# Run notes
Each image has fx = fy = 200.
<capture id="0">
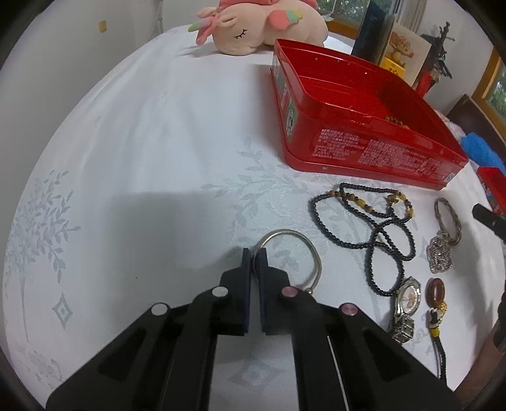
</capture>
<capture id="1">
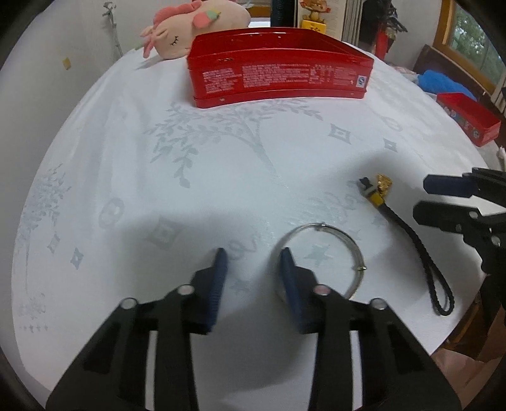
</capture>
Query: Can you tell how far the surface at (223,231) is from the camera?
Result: about 5.2 inches
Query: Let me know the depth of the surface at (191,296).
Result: about 2.9 inches
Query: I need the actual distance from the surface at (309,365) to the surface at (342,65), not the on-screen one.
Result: about 11.8 inches
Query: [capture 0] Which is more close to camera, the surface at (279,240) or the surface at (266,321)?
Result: the surface at (266,321)
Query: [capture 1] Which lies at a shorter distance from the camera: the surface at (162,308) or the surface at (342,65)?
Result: the surface at (162,308)
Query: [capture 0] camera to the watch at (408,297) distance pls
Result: about 4.2 inches
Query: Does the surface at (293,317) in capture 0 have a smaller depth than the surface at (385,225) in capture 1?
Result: yes
